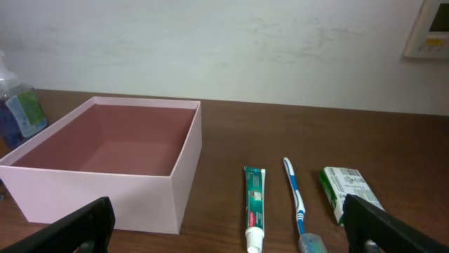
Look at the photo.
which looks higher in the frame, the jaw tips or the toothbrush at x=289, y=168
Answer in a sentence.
In the frame, the toothbrush at x=289, y=168 appears higher than the jaw tips.
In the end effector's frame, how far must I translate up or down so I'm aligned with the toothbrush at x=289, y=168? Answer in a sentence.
It's 14.5 centimeters down in the gripper's frame.
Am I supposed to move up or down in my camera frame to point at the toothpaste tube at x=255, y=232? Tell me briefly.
Should be down.
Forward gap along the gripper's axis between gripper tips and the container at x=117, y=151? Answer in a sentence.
That'd be 28.7 centimeters.
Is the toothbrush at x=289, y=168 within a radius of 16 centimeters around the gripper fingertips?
No
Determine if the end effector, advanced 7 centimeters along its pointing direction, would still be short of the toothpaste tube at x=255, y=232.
Yes
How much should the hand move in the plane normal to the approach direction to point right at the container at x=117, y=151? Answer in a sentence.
The gripper should go 19.5 centimeters to the left and 14.5 centimeters down.
